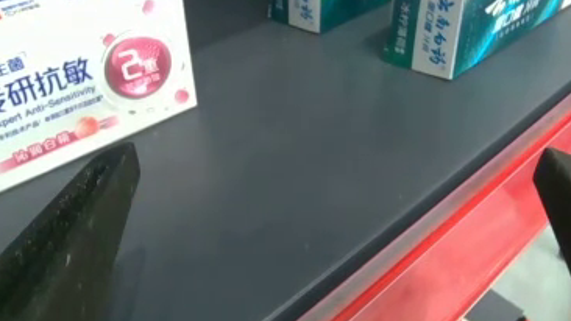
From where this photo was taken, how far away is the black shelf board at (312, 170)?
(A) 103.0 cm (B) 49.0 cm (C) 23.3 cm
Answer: (C)
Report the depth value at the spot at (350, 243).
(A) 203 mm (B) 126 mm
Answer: (A)
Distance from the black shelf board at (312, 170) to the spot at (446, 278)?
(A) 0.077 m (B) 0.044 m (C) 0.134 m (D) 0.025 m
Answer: (A)
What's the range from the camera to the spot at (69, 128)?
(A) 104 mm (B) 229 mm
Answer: (B)
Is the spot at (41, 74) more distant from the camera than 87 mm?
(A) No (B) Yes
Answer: (B)
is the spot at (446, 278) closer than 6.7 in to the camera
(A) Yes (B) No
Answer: (B)
